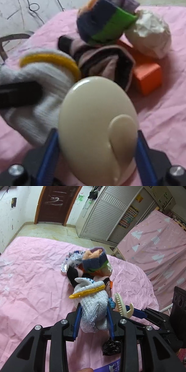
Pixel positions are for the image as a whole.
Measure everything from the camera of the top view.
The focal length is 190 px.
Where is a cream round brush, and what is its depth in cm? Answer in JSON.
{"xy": [97, 130], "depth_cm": 10.3}
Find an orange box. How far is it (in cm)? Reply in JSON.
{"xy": [146, 78], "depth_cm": 15.8}
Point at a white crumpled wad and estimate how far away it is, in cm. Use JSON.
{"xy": [150, 38], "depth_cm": 16.0}
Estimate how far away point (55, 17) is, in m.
0.406
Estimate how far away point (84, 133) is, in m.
0.103
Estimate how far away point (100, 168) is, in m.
0.105
